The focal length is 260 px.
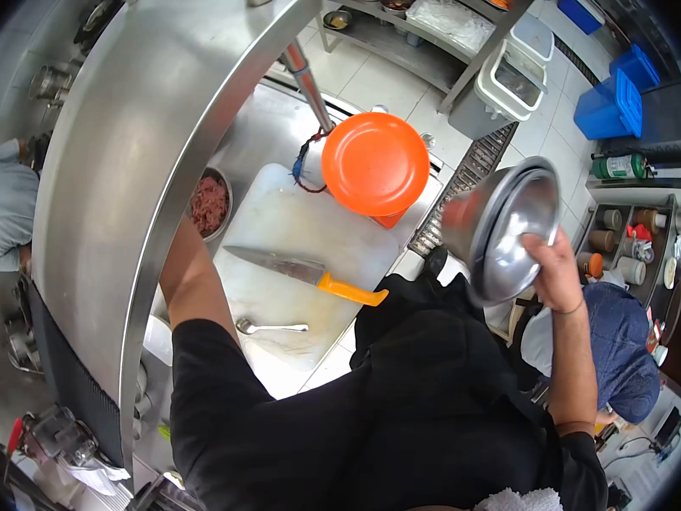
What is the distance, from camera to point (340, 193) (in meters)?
0.381

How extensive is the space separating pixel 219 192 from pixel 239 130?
167 millimetres

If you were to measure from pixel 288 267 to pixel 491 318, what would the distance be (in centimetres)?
131.6

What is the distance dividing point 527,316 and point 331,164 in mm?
1010

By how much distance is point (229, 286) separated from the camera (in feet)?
1.879

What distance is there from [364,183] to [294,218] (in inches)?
8.37

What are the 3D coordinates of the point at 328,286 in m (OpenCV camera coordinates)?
(-0.024, 0.063, 0.526)

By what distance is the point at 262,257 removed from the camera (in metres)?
0.549

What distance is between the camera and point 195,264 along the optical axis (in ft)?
1.145

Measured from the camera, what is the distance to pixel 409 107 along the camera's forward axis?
127.3cm

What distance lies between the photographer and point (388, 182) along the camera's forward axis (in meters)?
0.360

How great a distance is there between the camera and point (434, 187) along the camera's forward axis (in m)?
0.534

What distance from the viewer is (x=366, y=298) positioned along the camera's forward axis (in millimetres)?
531

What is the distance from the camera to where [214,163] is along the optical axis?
54.8 centimetres

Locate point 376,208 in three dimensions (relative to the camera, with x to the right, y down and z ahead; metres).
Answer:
(0.053, -0.069, 0.378)

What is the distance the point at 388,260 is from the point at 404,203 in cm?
17.4

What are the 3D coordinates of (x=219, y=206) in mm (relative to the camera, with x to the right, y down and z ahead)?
(-264, -108, 523)
